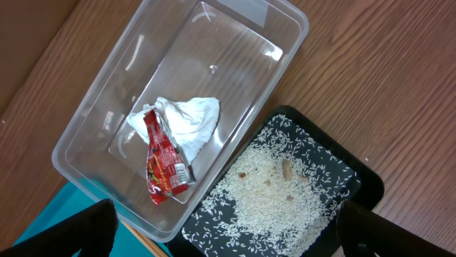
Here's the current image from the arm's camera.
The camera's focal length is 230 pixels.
**With respect to the TCP, which is closer, the crumpled white tissue near (189, 117) or the shallow black tray near (367, 178)?**
The crumpled white tissue.

**Would you say the crinkled red snack wrapper near (163, 160) is left or right of the gripper?**
Left.

**Would moving the gripper 10cm in its pointing direction leave it still before the crinkled red snack wrapper near (163, 160)? (Y/N)**
Y.

